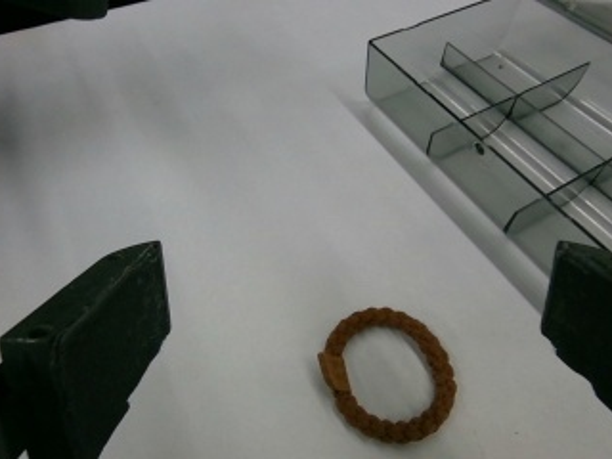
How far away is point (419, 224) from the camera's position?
20.9cm

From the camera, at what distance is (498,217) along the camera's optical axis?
0.198 m

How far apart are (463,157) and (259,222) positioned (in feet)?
0.346

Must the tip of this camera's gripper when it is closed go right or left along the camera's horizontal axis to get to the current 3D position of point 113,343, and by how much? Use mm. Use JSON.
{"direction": "left", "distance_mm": 44}

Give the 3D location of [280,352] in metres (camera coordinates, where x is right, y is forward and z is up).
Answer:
(-0.011, 0.174, -0.052)

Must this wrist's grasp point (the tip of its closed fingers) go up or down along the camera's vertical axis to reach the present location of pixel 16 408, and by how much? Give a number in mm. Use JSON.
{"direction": "down", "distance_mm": 18}

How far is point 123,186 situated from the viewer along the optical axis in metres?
0.231

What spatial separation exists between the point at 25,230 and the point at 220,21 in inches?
8.30

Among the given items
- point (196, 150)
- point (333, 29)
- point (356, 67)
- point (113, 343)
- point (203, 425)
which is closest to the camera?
point (113, 343)

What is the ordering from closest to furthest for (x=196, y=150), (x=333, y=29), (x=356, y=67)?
1. (x=196, y=150)
2. (x=356, y=67)
3. (x=333, y=29)

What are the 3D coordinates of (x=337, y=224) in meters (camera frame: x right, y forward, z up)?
(0.016, 0.211, 0.002)

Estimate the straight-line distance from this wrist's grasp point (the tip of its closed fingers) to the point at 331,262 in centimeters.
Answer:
8.7

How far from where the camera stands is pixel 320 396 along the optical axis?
0.538ft

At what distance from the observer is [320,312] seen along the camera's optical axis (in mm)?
184

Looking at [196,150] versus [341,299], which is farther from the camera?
[196,150]

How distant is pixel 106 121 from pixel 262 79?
0.104 metres

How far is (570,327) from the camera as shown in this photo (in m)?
0.079

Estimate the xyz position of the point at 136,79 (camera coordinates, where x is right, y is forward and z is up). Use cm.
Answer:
(-11.5, 28.6, 10.3)

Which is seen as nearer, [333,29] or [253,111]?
[253,111]

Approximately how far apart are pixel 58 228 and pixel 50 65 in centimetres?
15.2

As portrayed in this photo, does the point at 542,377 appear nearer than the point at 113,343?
No

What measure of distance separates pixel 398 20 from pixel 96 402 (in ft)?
1.095

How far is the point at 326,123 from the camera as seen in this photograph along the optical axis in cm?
25.5

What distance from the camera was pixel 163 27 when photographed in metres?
0.322

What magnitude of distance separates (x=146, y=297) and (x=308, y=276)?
119 millimetres

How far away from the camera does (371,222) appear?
211 millimetres

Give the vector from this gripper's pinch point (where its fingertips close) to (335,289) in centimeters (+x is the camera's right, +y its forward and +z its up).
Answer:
(0.2, 7.8, -2.1)
